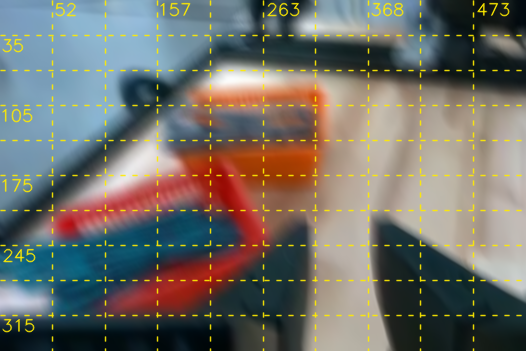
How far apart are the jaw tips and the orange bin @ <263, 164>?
approximately 30.6 centimetres

